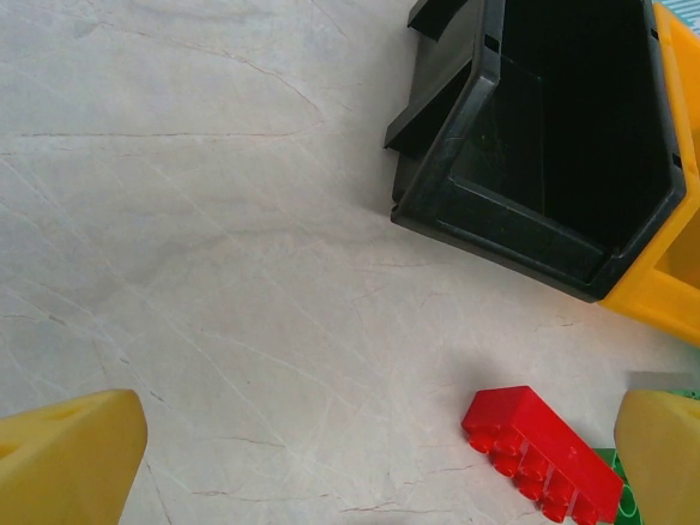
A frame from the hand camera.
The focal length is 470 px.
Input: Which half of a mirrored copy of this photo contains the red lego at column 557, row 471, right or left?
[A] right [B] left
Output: B
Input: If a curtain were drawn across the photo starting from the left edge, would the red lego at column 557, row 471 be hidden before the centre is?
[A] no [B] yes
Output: A
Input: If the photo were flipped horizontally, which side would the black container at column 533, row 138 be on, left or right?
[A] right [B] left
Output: B
